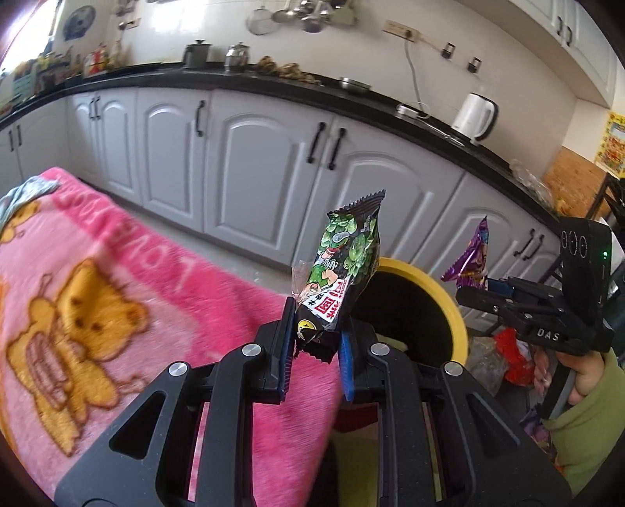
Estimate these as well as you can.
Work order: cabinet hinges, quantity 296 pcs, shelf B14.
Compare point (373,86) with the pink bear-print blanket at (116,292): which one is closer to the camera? The pink bear-print blanket at (116,292)
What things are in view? Cabinets, kettle, blanket, bin, snack packets, grippers
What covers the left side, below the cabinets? A pink blanket with bears
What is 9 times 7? Nine times seven is 63.
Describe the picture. A black gripper holds a dark snack packet in a kitchen with curved grey-white cabinets, while a person on the right holds another gripper with a purple packet.
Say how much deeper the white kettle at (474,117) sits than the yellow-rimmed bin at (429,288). 11.0 inches
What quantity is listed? 296 pcs
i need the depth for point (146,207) 38.2 inches
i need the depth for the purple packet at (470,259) 6.4 inches
